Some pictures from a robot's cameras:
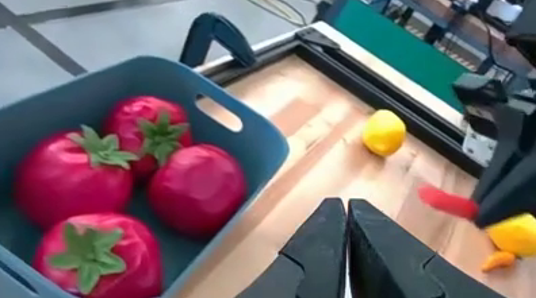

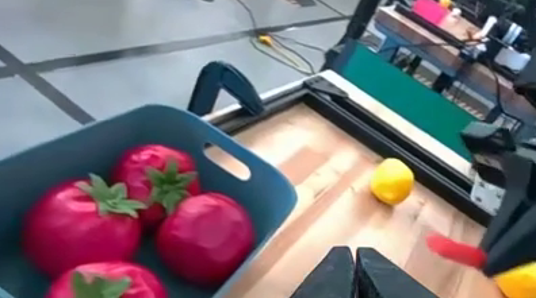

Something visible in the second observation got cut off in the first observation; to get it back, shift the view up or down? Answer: up
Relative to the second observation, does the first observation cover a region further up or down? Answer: down
